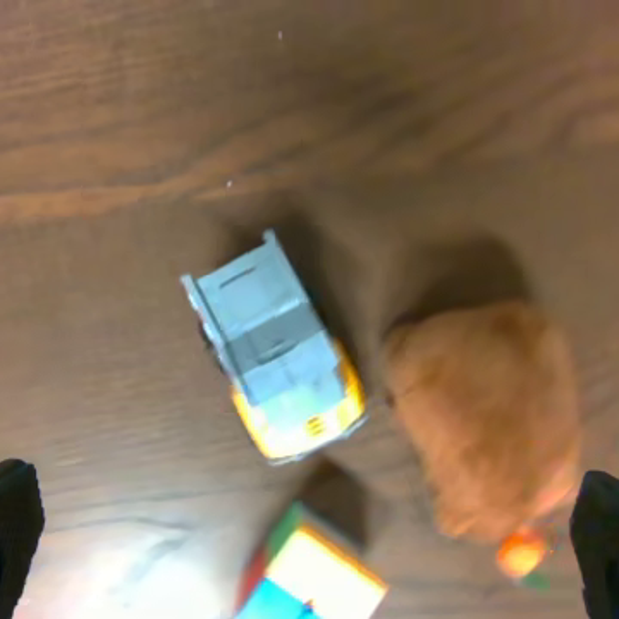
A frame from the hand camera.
the yellow-and-grey truck or the coloured cube closer to fingers
Answer:
The yellow-and-grey truck.
Measure how far the brown furry toy is from the gripper's fingertips. A rough figure will do. Spell it out.
Answer:
Seven inches.
